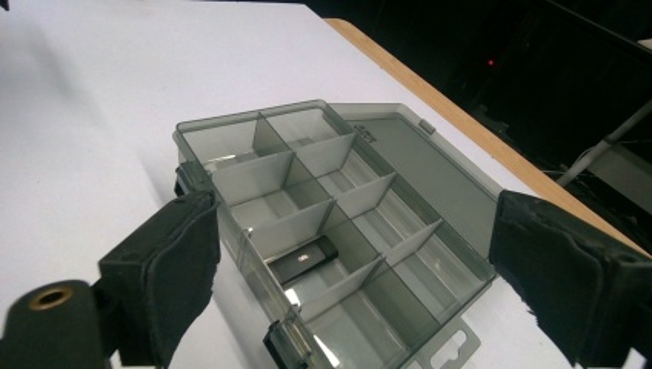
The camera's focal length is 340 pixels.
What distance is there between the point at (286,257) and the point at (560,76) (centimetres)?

186.5 centimetres

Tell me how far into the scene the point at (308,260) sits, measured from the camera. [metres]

0.217 metres

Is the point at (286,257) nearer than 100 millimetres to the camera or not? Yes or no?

No

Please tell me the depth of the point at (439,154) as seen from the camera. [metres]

0.365 metres

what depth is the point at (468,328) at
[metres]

0.189 metres

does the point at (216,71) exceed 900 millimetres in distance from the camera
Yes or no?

No

